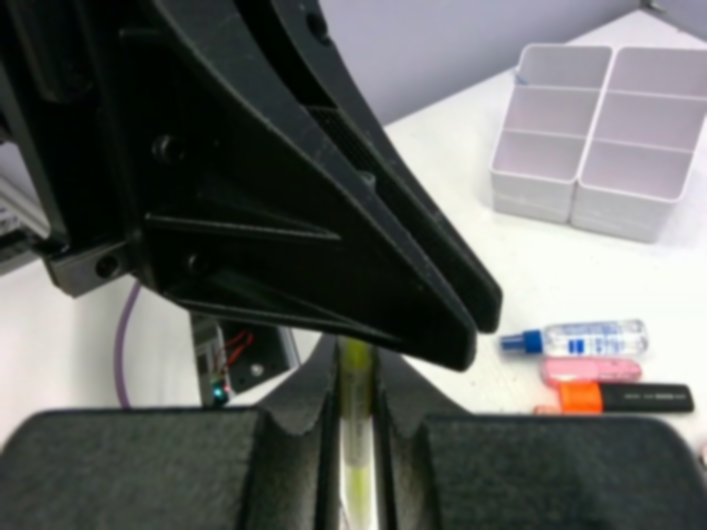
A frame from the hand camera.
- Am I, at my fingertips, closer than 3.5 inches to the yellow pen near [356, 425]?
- Yes.
